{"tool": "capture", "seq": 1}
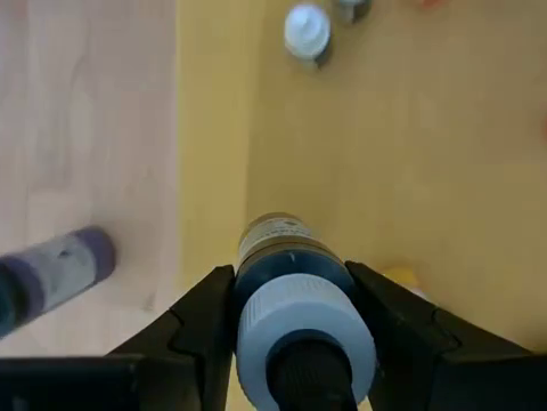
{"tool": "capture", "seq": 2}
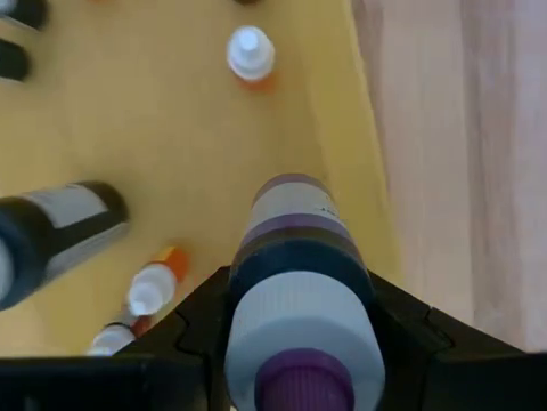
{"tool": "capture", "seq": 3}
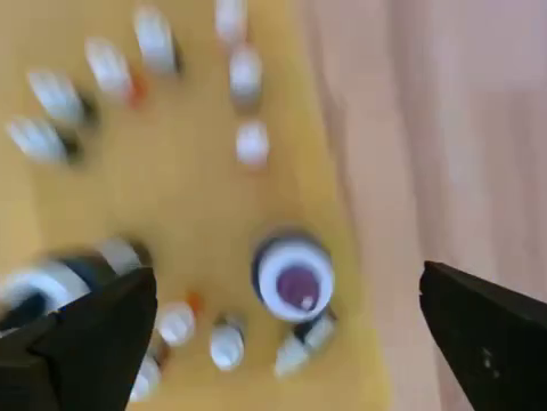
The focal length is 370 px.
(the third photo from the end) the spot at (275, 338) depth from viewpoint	7.1cm.
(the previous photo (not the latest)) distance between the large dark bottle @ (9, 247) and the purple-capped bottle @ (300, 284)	8.1cm.
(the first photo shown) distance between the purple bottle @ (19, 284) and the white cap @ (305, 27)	15.5cm.
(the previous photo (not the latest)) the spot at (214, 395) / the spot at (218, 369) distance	0.5cm.
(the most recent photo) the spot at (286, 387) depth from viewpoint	22.2cm.
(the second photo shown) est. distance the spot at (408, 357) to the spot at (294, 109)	12.7cm.
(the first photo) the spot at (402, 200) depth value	17.9cm.
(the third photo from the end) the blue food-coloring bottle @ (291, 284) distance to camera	7.7cm.
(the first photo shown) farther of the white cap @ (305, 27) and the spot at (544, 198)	The spot at (544, 198).
